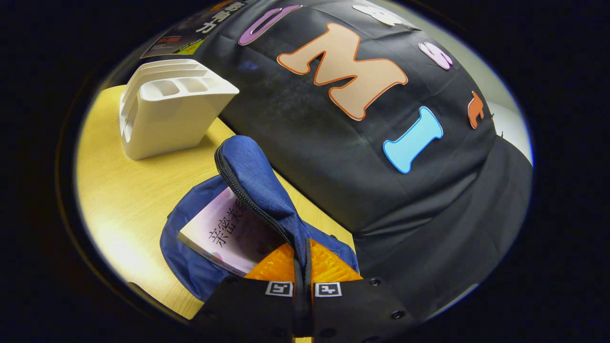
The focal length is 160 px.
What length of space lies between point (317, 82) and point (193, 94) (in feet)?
1.145

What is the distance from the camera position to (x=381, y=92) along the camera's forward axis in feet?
1.204

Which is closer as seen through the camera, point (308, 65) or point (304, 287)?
point (304, 287)

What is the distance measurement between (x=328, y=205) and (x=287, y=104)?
424 millimetres

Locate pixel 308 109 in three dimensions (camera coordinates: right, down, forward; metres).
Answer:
(0.008, -0.227, 0.420)

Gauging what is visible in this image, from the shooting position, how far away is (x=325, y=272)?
0.256 ft

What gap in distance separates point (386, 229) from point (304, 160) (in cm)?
50.5

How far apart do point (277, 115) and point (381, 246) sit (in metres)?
0.784

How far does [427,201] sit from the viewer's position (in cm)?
50.5

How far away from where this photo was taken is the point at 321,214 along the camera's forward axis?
545 mm

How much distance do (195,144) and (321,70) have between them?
0.418 meters

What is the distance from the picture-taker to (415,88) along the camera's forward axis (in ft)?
1.124

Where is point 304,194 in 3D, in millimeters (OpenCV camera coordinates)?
(-4, 75, 544)

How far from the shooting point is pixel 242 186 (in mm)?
97

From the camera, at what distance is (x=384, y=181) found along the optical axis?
493mm

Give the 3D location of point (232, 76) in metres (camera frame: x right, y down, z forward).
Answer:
(-0.257, -0.393, 0.376)

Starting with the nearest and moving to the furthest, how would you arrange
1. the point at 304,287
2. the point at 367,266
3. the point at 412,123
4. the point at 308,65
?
the point at 304,287
the point at 308,65
the point at 412,123
the point at 367,266

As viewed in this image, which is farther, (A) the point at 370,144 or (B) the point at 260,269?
(A) the point at 370,144

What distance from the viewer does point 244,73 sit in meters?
0.372

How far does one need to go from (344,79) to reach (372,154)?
0.937 ft

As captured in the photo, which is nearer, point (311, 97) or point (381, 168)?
point (311, 97)

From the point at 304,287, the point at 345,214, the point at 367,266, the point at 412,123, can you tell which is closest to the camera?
the point at 304,287

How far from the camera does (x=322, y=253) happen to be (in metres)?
0.104
